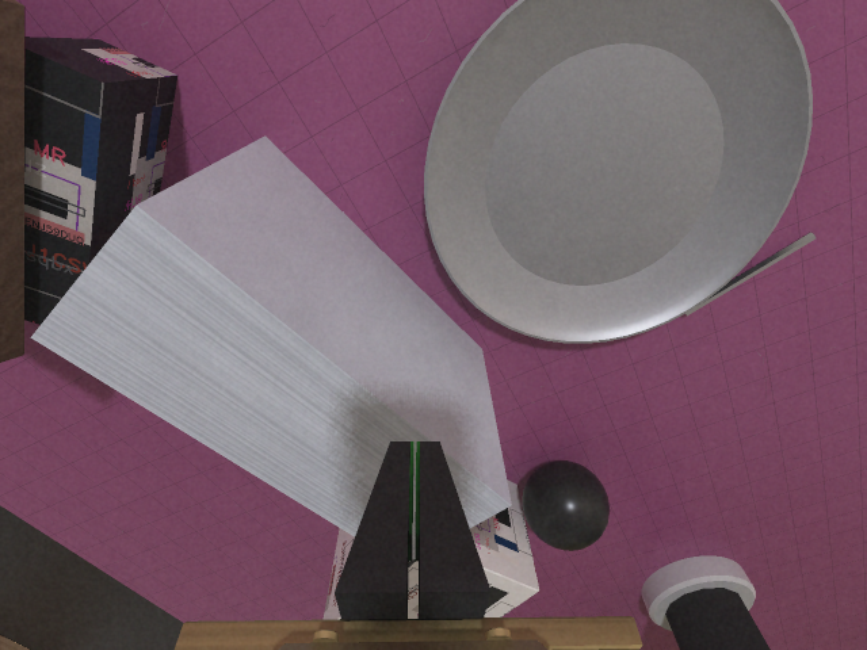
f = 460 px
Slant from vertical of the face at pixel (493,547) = 0°
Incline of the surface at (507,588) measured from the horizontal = 1°
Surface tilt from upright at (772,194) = 62°
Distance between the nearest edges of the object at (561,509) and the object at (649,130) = 9 cm
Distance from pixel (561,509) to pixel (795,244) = 20 cm
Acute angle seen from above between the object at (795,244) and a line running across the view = 40°
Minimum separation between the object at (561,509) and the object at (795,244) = 12 cm
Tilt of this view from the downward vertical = 31°
